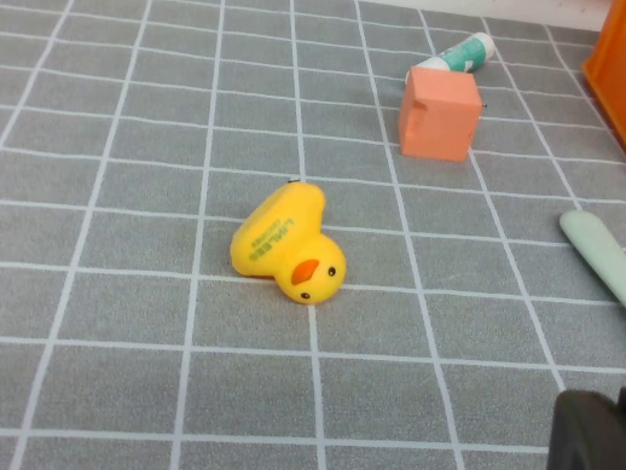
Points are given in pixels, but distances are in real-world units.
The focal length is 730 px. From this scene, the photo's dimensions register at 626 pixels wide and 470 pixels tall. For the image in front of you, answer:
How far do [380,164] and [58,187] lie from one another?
0.165 m

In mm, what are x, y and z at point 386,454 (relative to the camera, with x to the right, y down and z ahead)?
(26, 77, 254)

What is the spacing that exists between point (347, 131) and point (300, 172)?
5.4 cm

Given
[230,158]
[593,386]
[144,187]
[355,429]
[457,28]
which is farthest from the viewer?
[457,28]

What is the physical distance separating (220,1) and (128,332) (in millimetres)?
329

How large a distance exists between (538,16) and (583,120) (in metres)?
0.151

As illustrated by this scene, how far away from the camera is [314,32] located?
522 millimetres

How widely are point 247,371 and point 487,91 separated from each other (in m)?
0.295

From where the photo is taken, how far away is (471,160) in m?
0.417

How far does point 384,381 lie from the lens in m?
0.280

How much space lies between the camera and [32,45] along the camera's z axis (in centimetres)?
44.7

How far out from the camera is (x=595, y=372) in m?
0.300

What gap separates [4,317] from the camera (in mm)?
280

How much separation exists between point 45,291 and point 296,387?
0.354ft

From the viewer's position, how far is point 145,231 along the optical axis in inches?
12.98

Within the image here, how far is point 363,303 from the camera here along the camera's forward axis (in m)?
0.312

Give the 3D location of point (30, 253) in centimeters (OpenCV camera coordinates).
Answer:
(-11.8, 0.8, 30.8)

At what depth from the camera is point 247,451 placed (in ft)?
0.813

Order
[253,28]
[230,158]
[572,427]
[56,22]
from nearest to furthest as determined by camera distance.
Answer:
1. [572,427]
2. [230,158]
3. [56,22]
4. [253,28]

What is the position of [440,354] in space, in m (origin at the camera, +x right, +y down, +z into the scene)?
(0.052, 0.049, 0.295)

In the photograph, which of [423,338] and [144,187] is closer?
[423,338]

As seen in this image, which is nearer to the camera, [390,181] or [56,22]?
[390,181]

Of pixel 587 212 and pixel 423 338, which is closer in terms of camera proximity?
pixel 423 338
